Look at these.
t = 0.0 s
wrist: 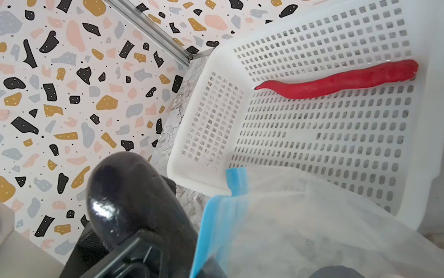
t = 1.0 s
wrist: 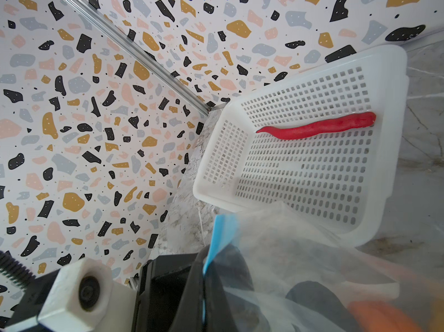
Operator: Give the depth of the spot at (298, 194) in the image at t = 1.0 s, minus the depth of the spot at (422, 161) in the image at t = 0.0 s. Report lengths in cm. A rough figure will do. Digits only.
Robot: 16
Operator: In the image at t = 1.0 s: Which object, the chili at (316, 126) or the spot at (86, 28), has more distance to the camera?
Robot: spot at (86, 28)
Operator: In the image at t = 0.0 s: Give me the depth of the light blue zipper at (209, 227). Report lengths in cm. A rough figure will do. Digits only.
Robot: 9
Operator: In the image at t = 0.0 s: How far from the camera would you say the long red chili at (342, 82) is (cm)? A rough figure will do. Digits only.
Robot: 39
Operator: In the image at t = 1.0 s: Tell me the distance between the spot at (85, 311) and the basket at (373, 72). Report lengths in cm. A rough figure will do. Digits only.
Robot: 41
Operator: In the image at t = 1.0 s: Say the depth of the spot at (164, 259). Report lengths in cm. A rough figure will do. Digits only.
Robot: 17
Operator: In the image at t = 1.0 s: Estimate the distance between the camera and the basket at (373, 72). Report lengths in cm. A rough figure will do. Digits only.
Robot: 29
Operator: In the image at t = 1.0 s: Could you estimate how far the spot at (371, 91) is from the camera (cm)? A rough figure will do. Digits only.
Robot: 32
